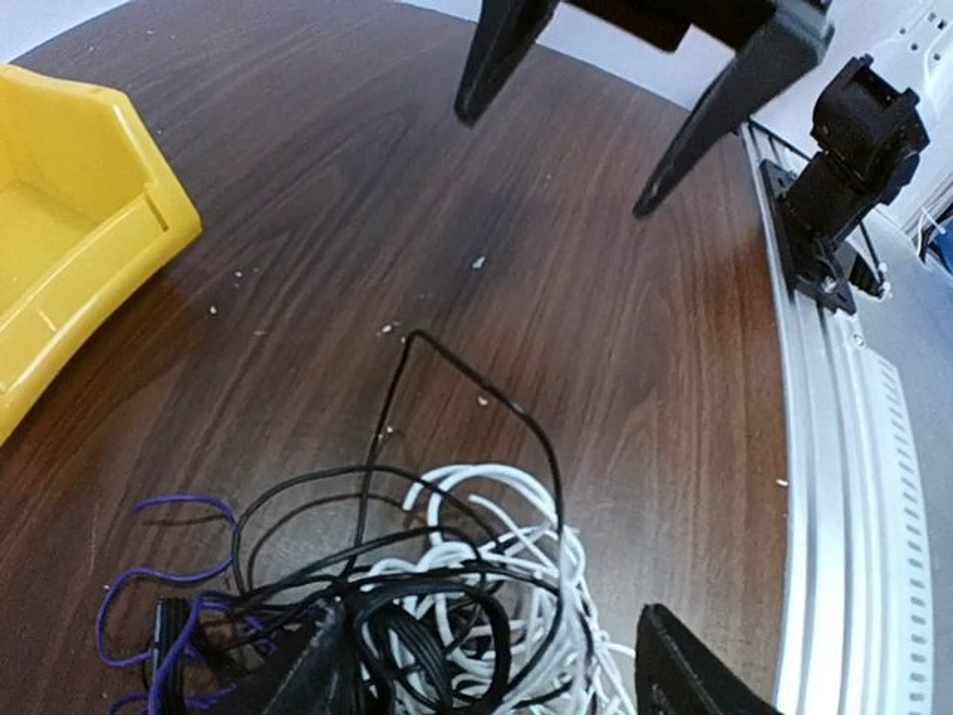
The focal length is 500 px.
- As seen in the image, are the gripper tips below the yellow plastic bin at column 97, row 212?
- Yes
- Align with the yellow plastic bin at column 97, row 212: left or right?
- Left
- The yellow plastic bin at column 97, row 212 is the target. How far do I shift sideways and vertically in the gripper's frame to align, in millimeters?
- Left by 189 millimeters, up by 82 millimeters
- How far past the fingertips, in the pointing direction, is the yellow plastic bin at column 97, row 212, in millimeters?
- 130 millimeters
